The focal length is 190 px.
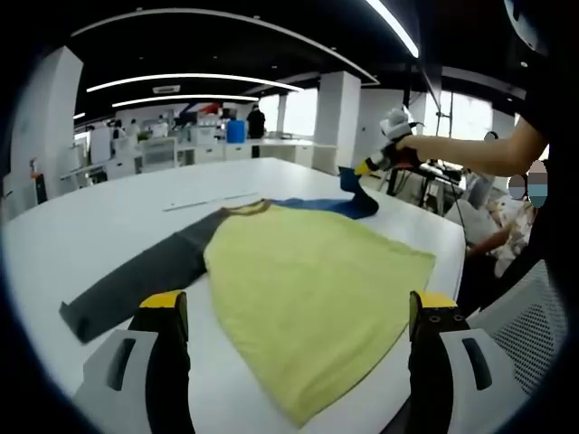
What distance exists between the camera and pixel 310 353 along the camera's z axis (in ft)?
0.527

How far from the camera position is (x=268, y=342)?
169 mm

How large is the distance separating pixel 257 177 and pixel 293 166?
13.13 inches

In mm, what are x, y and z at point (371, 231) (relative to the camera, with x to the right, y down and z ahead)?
(169, 42, 416)

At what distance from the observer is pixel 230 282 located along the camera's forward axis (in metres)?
0.242

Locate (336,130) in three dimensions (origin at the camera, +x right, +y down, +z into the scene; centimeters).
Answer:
(91.3, -194.3, 420.3)

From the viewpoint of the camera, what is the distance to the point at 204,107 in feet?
17.383

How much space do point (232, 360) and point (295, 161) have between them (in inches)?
125.84

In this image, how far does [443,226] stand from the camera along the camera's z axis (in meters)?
0.485

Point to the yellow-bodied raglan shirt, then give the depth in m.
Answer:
[308,307], 0.219 m

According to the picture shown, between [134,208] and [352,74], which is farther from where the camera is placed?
[352,74]

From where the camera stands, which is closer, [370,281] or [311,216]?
[370,281]

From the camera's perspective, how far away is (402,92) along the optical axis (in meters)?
3.717

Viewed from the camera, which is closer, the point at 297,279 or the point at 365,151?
the point at 297,279

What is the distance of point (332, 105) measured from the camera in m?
4.114

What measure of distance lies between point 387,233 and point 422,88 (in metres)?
5.050

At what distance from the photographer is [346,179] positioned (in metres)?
0.488

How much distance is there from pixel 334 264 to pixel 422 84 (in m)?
5.121

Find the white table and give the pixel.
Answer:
(99, 226)
